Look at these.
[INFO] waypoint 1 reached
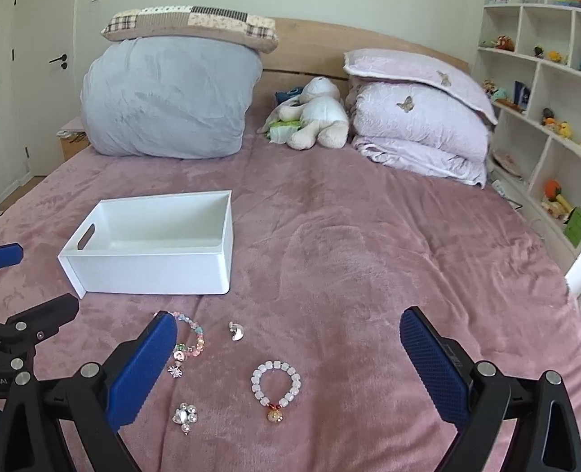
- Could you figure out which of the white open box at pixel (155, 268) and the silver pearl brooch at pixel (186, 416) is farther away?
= white open box
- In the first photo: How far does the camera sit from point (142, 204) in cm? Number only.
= 48
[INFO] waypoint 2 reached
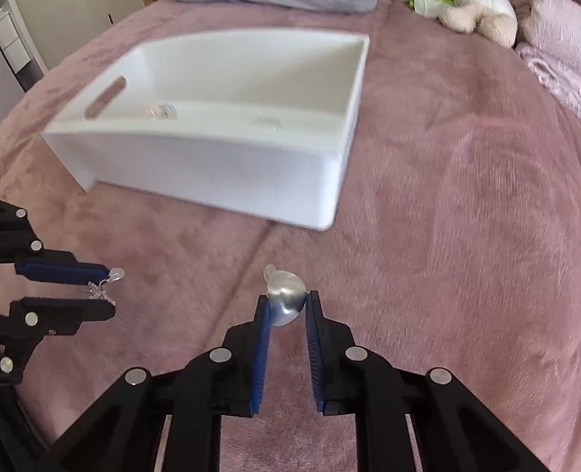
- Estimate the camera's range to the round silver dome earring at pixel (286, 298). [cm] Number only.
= 12
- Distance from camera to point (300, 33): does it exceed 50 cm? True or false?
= False
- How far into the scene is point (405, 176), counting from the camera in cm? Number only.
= 23
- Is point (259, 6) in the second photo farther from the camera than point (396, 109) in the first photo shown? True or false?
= False
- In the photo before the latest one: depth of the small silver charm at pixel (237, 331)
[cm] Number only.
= 36
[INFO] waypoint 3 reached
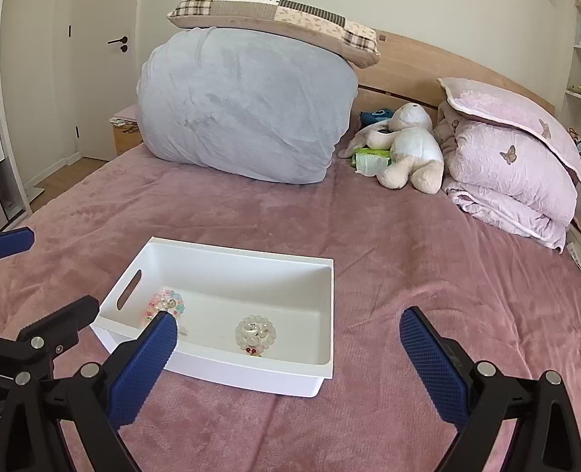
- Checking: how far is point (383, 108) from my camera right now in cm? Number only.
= 113
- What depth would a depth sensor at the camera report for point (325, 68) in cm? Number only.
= 58
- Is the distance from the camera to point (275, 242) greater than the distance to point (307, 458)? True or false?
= True
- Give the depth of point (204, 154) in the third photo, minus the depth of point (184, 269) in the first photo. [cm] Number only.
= 31
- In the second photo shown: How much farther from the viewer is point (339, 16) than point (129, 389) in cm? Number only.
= 39
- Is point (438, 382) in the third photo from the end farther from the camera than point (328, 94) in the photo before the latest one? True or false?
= False
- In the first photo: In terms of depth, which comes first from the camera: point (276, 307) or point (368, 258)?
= point (276, 307)
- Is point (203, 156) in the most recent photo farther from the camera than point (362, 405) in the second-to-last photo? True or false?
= True
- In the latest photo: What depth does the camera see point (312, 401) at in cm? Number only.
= 30
